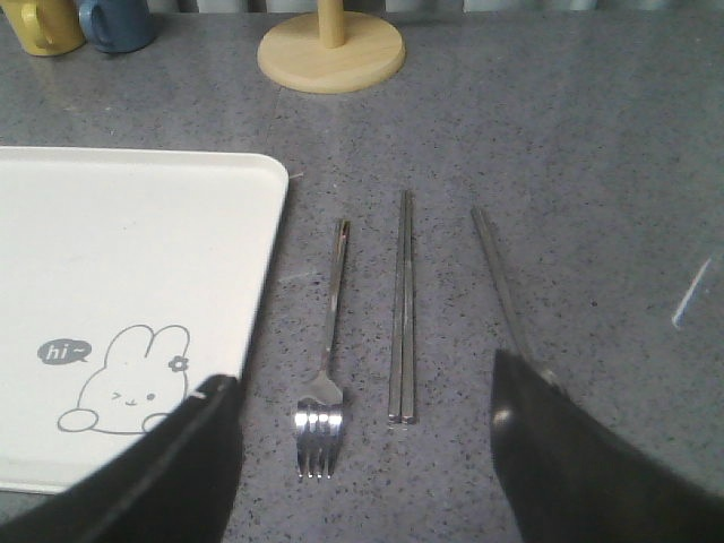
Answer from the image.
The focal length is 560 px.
(1) Along the viewing direction, how far away is pixel <95, 121>?
Solution: About 49.5cm.
(2) Say the depth of pixel <467, 520>.
Solution: About 26.8cm.
(3) how far is pixel <610, 471> from pixel <96, 518> in real life
Solution: About 6.5cm.
(4) Let me know whether pixel <610, 471> is farther from the camera than 4cm.
Solution: Yep.
